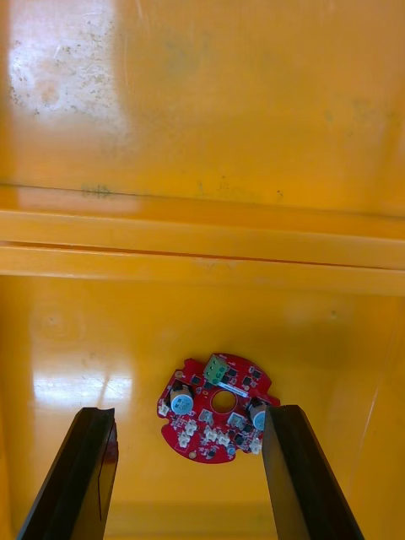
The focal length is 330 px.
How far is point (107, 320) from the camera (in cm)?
23.8
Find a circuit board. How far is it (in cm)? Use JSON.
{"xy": [202, 432], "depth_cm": 25.4}
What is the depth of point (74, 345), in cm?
24.3
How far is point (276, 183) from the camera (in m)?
0.22
